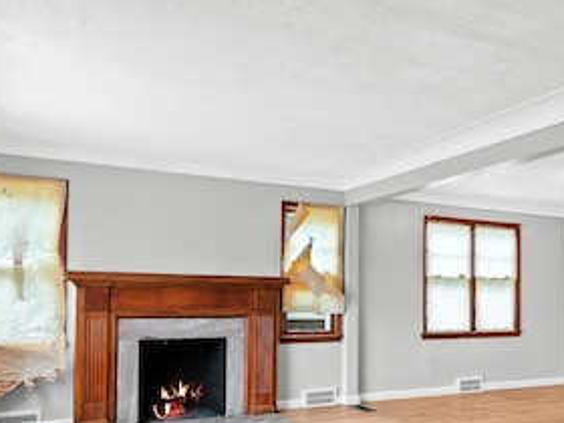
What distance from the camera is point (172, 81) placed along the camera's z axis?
424 centimetres

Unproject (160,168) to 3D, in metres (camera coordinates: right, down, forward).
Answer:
(-1.16, -0.40, 6.41)

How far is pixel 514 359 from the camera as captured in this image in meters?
7.97

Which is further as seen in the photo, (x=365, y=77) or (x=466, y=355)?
(x=466, y=355)

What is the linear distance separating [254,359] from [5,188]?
276 centimetres

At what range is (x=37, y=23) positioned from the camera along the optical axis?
11.4ft

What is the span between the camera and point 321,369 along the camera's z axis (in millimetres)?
6896

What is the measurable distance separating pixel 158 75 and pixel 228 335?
3.07 m

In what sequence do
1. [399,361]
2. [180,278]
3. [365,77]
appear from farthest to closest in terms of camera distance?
[399,361]
[180,278]
[365,77]

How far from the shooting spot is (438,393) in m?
7.41

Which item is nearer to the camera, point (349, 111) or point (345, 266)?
point (349, 111)

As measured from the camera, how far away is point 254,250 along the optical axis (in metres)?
6.73

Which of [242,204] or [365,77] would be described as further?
[242,204]

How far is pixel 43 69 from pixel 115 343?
2729 mm

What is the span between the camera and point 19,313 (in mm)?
5594

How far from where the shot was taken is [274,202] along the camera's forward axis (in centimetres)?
688

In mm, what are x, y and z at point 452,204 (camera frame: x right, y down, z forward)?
(2160, -82, 7848)

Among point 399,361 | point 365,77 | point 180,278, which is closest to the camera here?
point 365,77

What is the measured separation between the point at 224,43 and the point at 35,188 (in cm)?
303

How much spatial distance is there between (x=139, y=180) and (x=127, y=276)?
3.21ft

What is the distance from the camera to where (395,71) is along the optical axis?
3892 millimetres

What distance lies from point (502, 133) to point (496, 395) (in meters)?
3.99

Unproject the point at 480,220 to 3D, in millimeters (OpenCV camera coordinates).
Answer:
(2599, 122, 8060)
